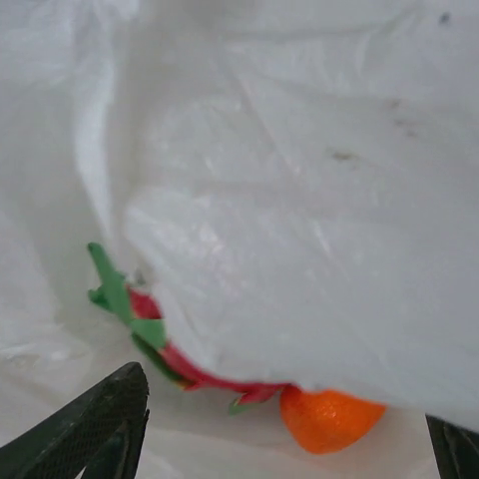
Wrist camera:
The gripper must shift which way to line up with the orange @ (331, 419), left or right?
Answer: Right
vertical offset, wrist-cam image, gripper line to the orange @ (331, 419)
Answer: Down: 4.5 in
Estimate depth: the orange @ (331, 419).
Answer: About 8.6 in
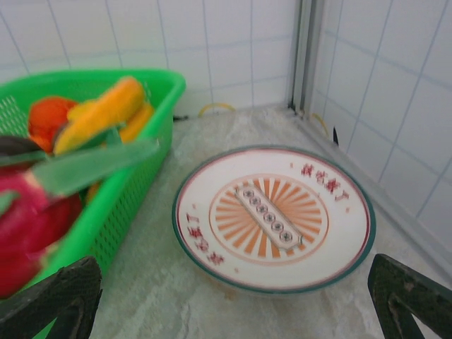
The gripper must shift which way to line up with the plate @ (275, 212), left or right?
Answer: Right
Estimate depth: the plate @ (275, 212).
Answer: About 11.6 in
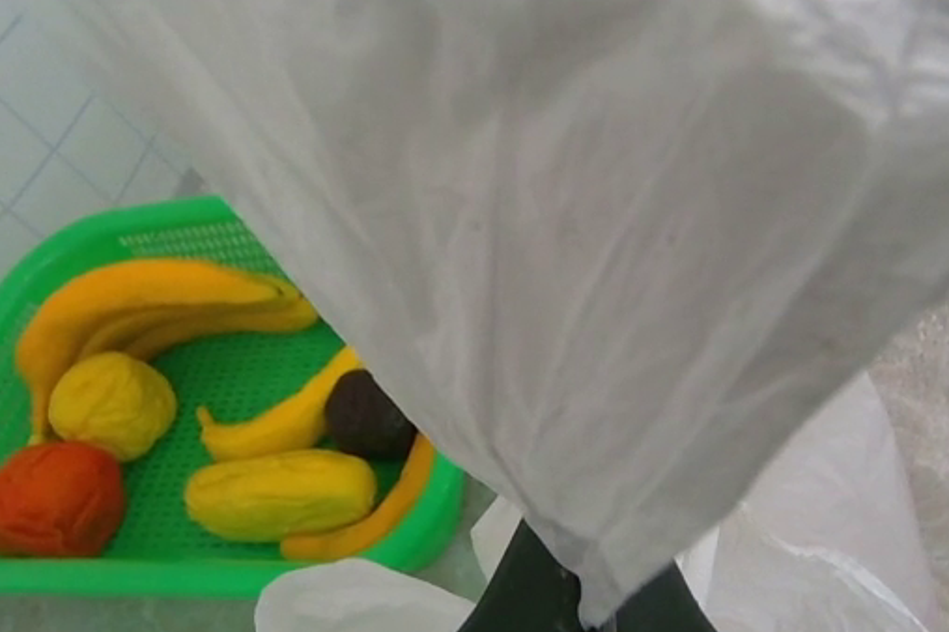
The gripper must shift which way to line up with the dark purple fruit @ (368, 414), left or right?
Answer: Left
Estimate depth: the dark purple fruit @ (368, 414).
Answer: About 16.8 in
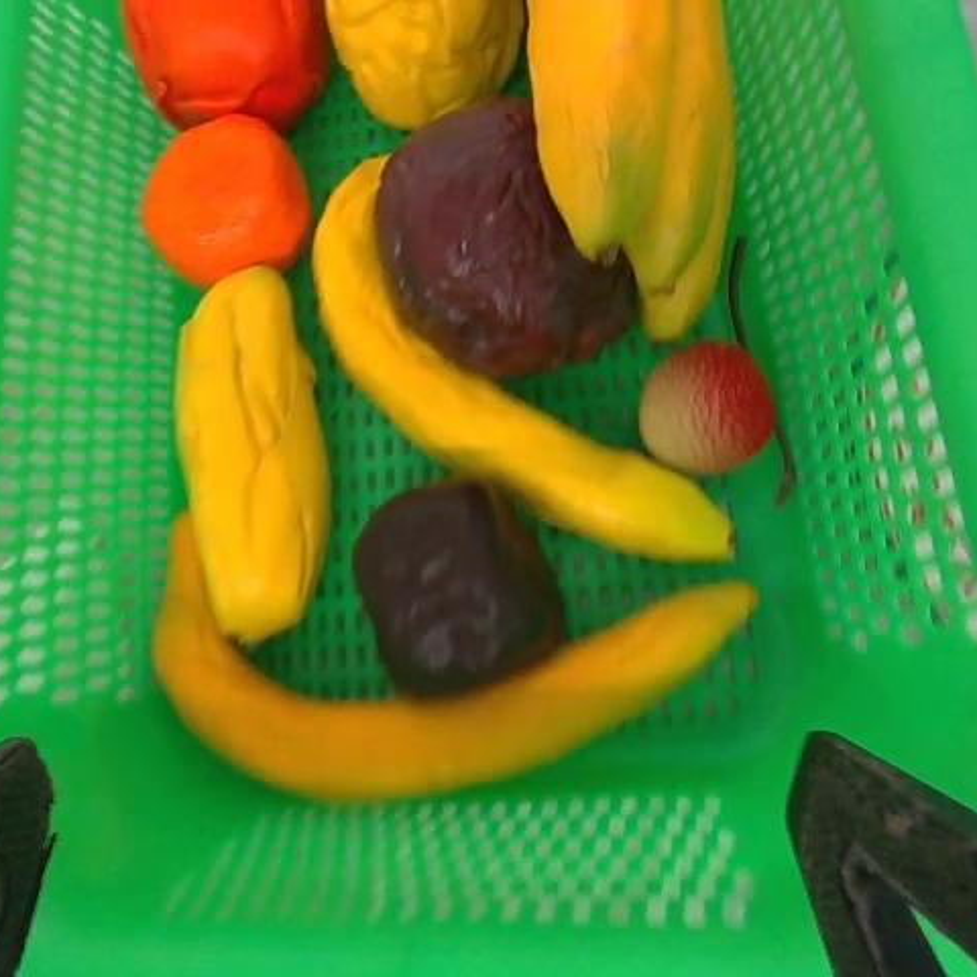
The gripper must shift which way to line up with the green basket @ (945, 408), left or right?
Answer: Right
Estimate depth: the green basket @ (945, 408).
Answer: About 6.2 in
